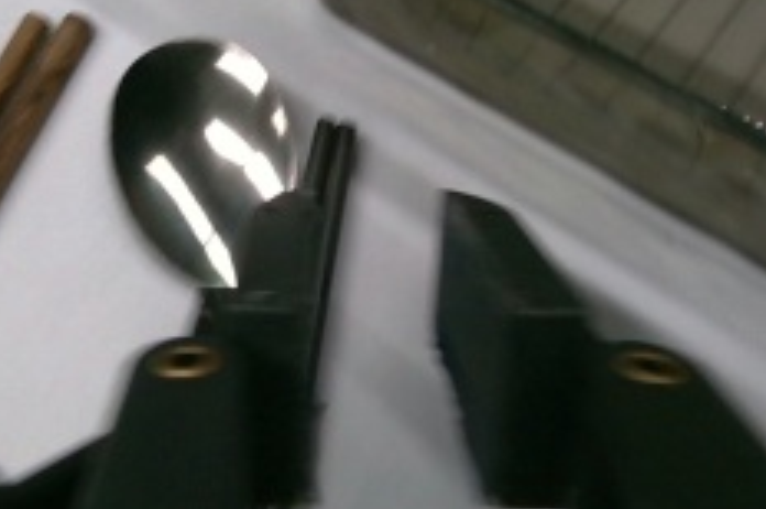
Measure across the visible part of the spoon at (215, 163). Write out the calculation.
True size ≈ 3.7 cm
Edges: (113, 163), (295, 163)
Apparent size = 295 − 113 = 182 px
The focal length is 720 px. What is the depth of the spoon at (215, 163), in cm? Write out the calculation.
Distance from the camera = focal length × true size ÷ apparent size = 720 × 3.7 ÷ 182 = 14.6 cm
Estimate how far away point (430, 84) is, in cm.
15.8
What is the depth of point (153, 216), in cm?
14.2
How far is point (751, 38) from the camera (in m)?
0.153
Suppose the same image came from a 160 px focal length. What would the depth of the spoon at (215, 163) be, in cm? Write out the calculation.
Distance from the camera = focal length × true size ÷ apparent size = 160 × 3.7 ÷ 182 = 3.3 cm
